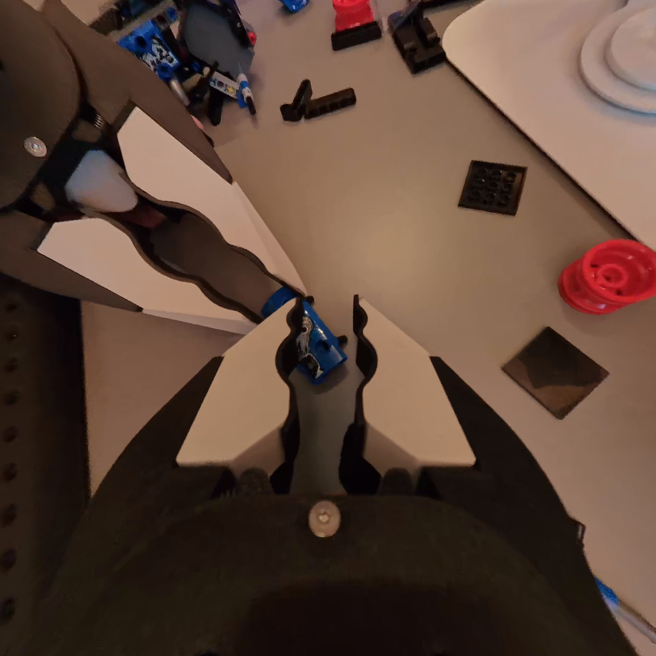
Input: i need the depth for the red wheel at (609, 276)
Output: Estimated at 5.3 inches.
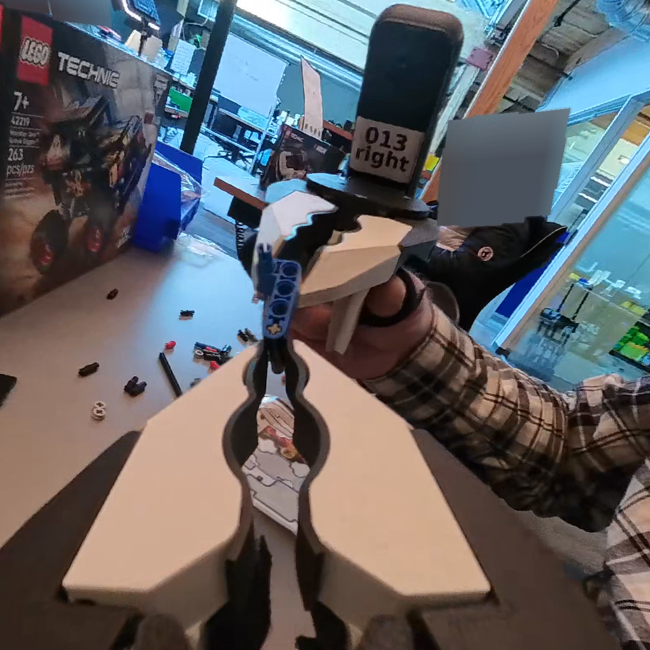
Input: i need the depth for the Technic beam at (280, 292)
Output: Estimated at 5.7 inches.
